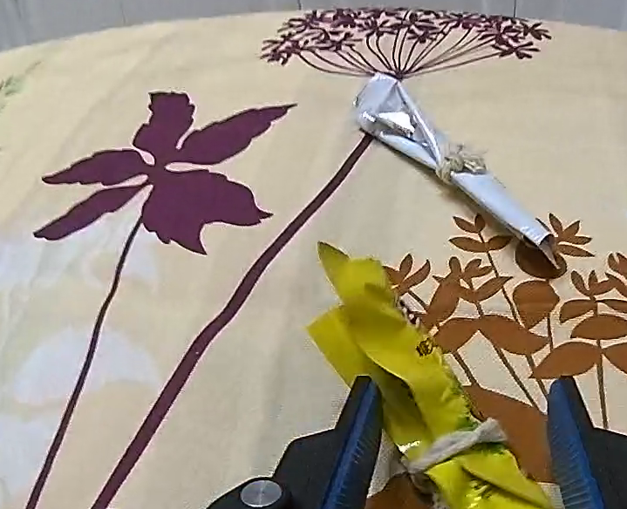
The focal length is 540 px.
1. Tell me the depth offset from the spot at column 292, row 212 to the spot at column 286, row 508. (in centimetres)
approximately -12.3cm
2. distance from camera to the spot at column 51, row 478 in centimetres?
approximately 14.3cm
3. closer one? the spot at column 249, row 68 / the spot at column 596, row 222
the spot at column 596, row 222
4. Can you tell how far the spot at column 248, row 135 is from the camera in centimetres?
approximately 24.6cm
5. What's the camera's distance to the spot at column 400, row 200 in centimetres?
approximately 19.6cm
